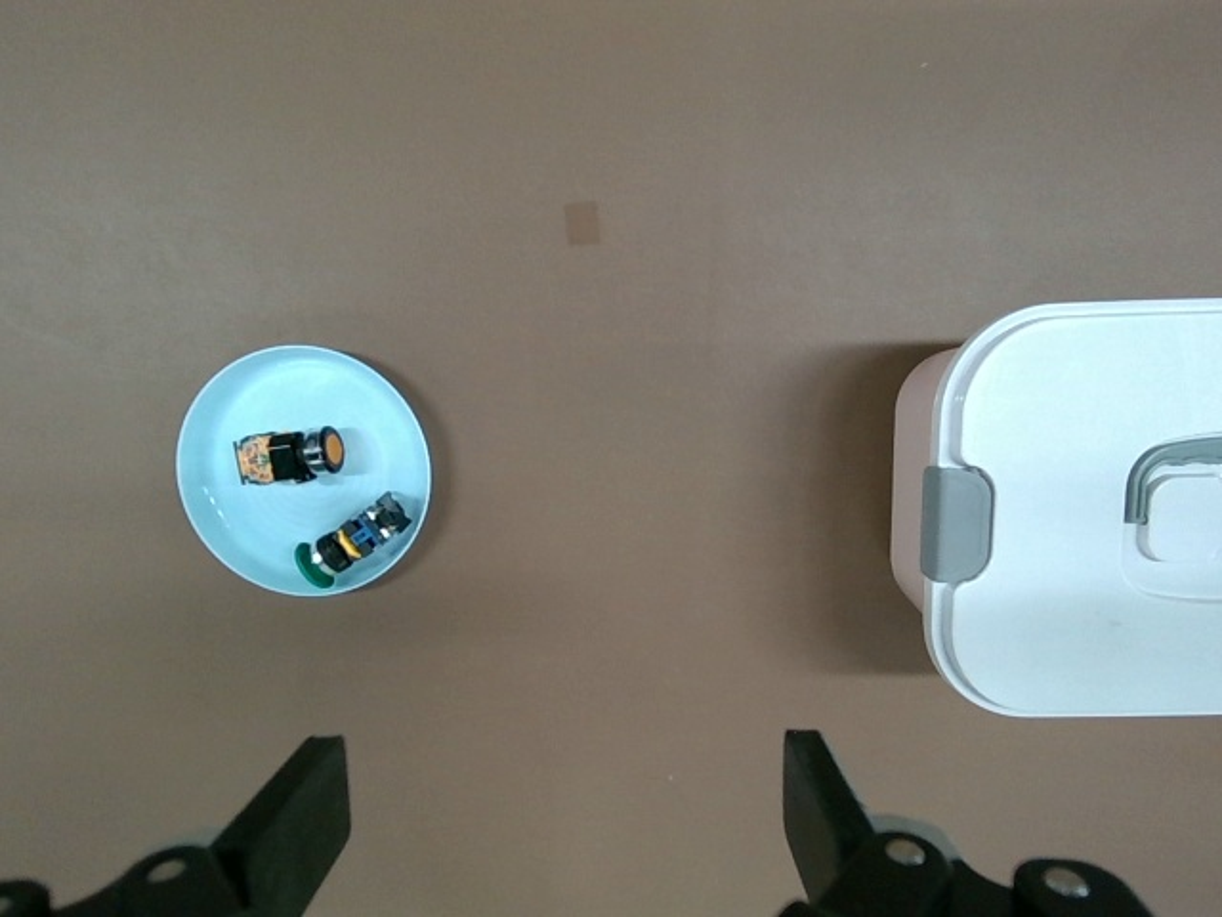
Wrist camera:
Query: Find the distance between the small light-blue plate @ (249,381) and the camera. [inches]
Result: Approximately 21.3 inches.
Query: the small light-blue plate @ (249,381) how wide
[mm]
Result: That'd be about 186 millimetres.
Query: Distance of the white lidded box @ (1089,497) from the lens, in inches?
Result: It's about 16.0 inches away.
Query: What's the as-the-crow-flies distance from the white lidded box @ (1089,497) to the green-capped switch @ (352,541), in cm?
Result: Around 46.6 centimetres.
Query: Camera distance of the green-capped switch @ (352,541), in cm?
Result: Its depth is about 52.4 centimetres.
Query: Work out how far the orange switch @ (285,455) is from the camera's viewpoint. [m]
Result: Roughly 0.520 metres.
